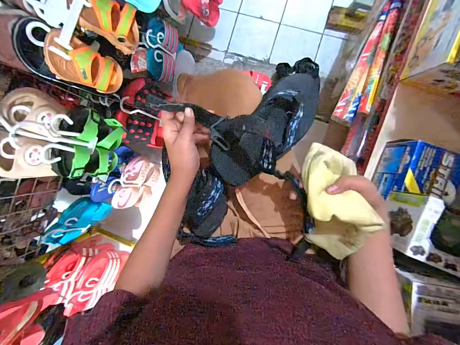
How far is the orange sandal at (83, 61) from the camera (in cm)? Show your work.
Opposite edges: (43, 47), (122, 82)
Physical size: about 15.2 cm
Apparent size = sqrt((122 - 43)^2 + (82 - 47)^2) = 86 px
Focal length: about 220 px
Depth = focal length * physical size / apparent size = 220 * 15.2 / 86 = 38.9 cm
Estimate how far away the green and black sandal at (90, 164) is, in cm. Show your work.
Opposite edges: (51, 165), (118, 162)
Physical size: about 14.0 cm
Apparent size = sqrt((118 - 51)^2 + (165 - 162)^2) = 67 px
Depth = focal length * physical size / apparent size = 220 * 14.0 / 67 = 46.0 cm
